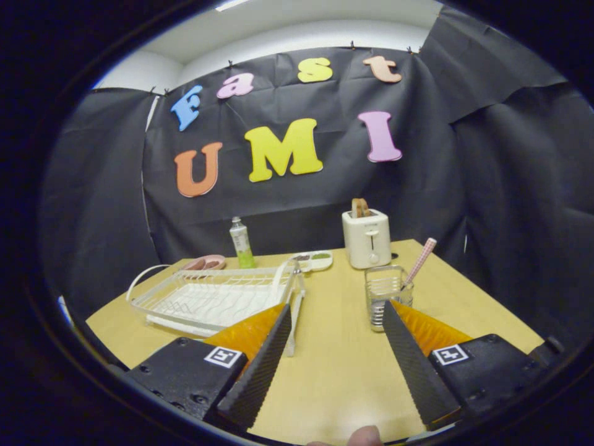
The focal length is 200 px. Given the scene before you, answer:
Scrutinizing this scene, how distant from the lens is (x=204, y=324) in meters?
0.267

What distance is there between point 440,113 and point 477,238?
0.759 meters

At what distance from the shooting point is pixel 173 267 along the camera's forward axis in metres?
0.825

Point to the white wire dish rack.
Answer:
(207, 297)

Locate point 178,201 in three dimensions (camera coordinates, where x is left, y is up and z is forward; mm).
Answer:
(667, 139, 953)

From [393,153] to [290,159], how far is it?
0.474 m

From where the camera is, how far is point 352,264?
571 millimetres

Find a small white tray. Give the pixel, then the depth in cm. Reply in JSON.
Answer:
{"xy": [313, 261], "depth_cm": 66.0}

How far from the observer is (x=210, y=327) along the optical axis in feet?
0.870

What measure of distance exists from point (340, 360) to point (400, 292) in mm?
154

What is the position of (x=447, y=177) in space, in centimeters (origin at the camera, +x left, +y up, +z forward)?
(-70.1, 26.2, 72.6)

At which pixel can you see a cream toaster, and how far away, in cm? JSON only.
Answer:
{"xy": [367, 238], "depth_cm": 52.1}

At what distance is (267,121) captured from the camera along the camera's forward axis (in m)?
0.854

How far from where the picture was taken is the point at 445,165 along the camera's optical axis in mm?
718

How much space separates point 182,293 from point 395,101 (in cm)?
126.3

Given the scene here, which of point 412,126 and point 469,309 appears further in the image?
point 412,126

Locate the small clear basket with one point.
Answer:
(386, 295)

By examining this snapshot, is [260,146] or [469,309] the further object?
[260,146]

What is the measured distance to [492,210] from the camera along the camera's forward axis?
0.518 meters

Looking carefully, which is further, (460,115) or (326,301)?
(460,115)

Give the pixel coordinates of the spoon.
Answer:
(419,261)

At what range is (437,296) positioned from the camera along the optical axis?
1.036ft

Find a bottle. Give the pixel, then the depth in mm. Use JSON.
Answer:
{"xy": [241, 243], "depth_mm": 677}
